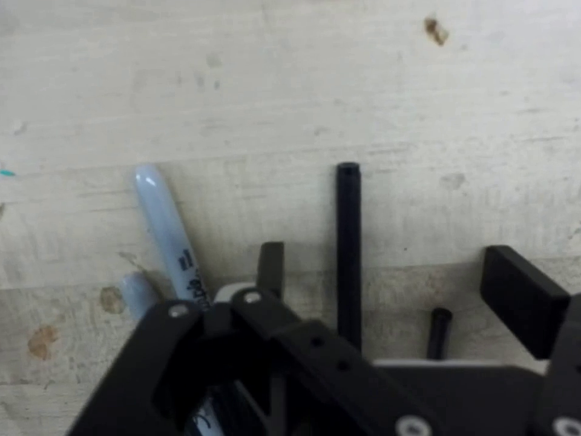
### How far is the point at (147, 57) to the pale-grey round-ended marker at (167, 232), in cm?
6 centimetres.

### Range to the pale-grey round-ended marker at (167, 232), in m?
0.16 metres.

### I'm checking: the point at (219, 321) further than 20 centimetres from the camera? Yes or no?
No.

